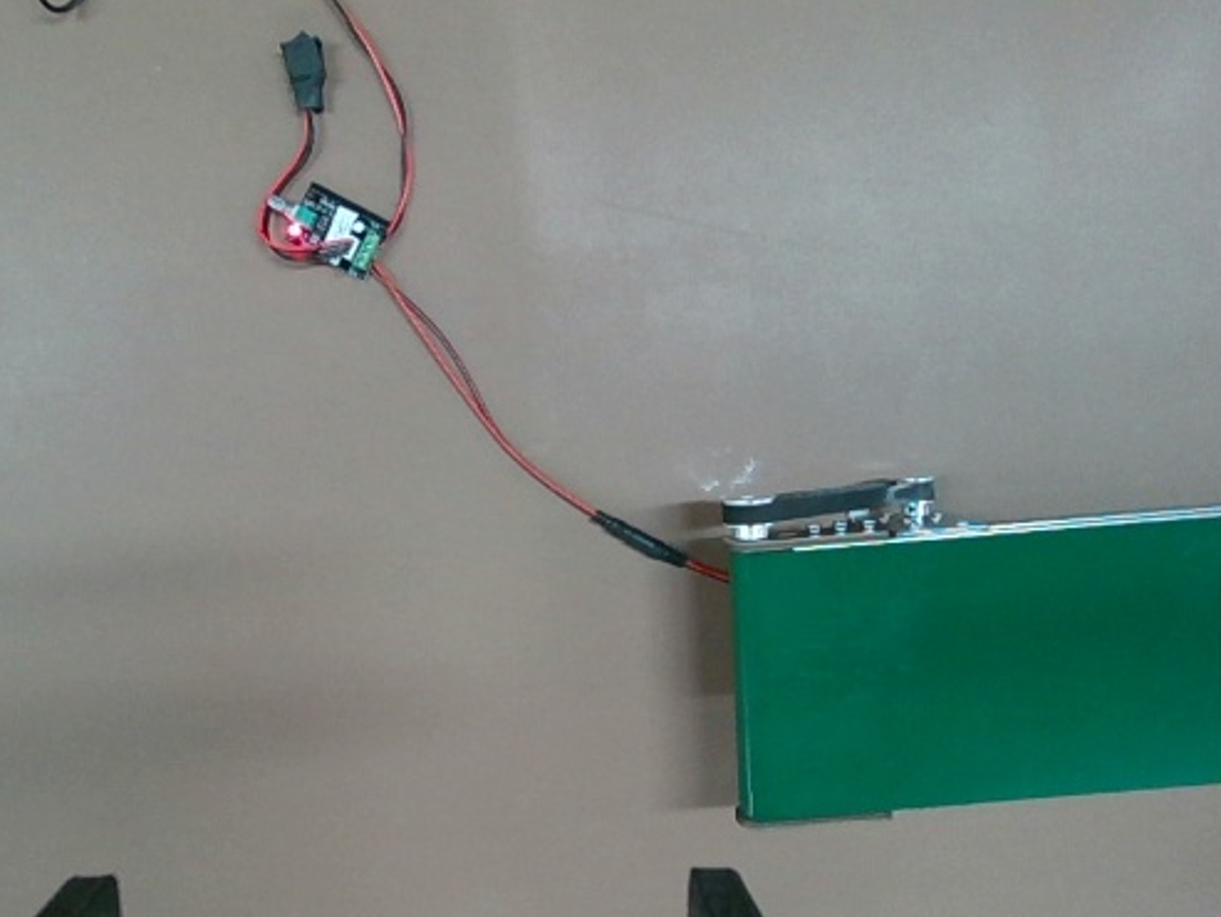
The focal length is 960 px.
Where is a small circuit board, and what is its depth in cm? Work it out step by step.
Position in the image: (333, 221)
Edges: (293, 209), (377, 251)
Span in pixels = √((377 - 293)² + (251 - 209)²) = 94 px
Real span ≈ 5.1 cm
Depth = focal length · real span / span in pixels = 960 · 5.1 / 94 = 52.1 cm
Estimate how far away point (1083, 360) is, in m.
0.55
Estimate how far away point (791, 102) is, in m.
0.53
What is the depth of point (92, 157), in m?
0.53
